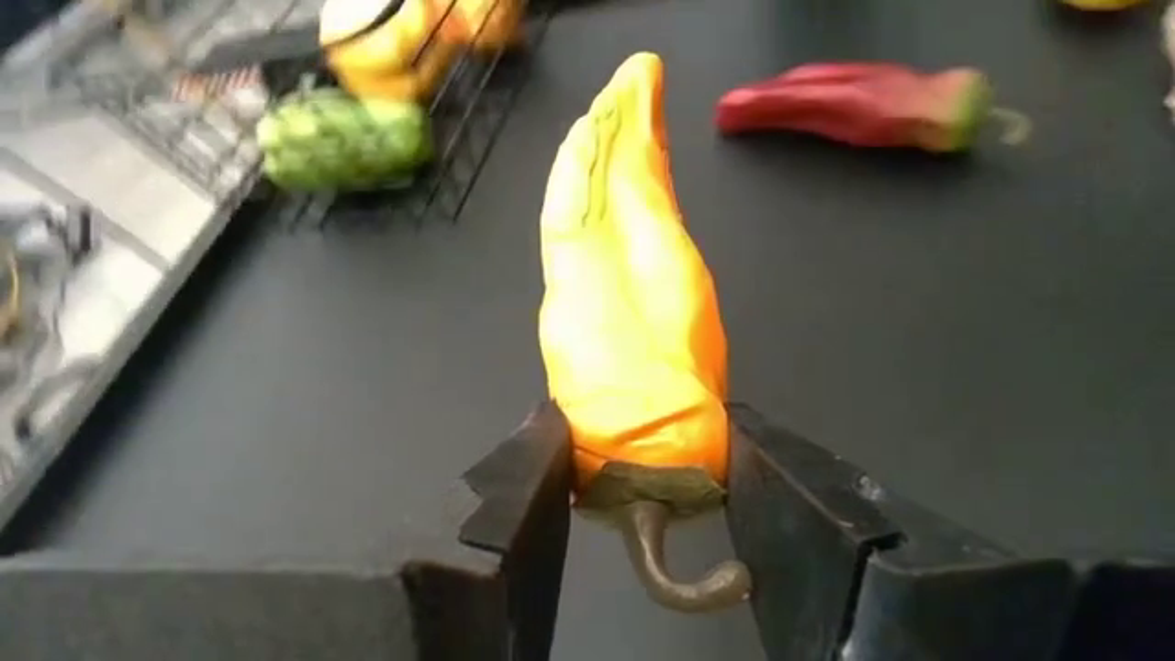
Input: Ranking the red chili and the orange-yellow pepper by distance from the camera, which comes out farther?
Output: The red chili.
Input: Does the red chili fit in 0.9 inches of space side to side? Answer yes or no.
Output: No.
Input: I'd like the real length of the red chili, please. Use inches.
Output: 4.7 inches.
